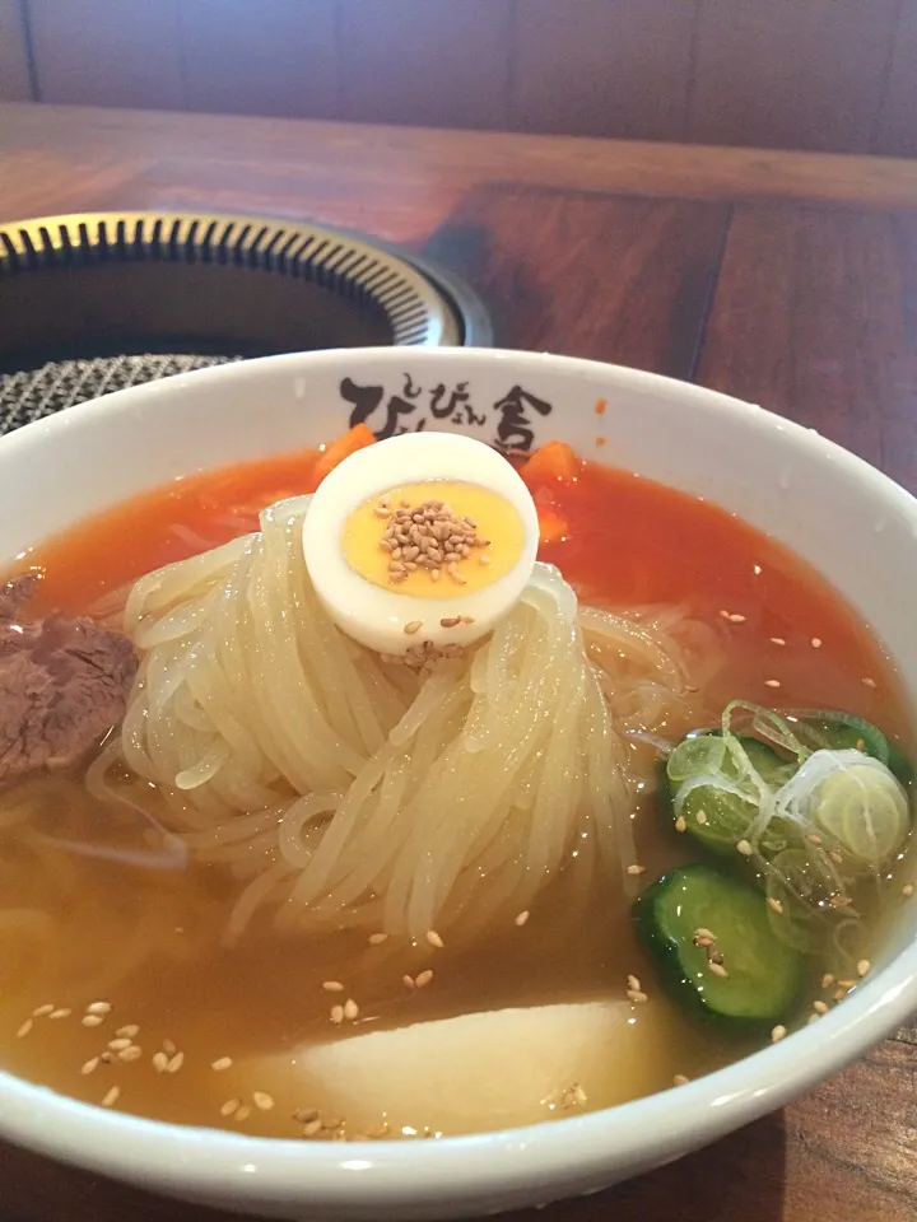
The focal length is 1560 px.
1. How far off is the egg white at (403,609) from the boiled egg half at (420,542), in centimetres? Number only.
1.4
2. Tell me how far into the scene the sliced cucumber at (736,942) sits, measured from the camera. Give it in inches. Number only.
10.5
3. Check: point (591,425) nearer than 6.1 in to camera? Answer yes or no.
No
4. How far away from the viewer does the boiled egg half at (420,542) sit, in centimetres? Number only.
29.1
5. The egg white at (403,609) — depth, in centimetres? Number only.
28.5
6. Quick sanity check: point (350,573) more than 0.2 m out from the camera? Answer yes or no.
Yes
